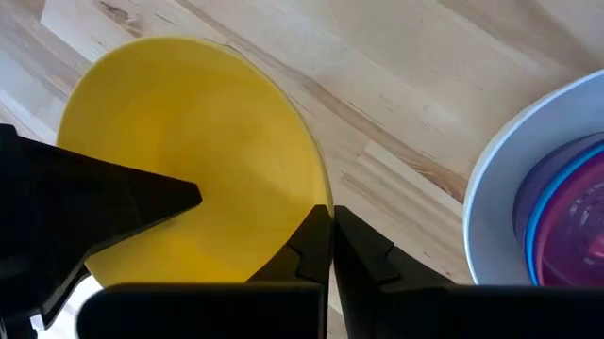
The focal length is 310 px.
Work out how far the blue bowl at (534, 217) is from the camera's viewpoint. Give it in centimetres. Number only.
16.0
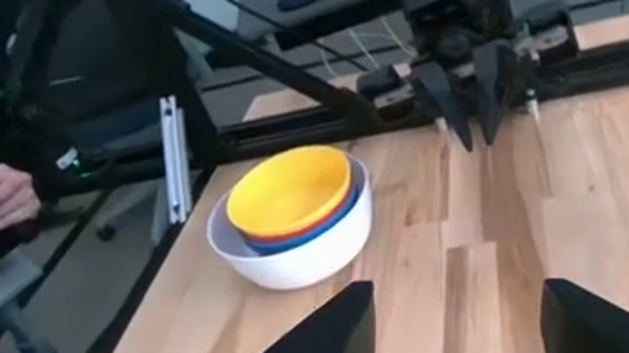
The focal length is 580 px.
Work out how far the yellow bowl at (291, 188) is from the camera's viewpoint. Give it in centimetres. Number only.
57.7
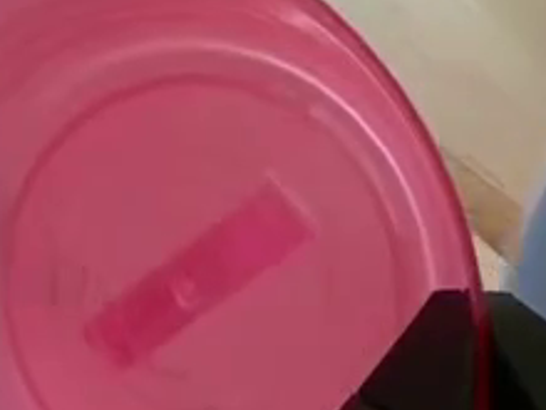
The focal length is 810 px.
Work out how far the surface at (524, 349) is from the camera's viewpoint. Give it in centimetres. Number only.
8.3
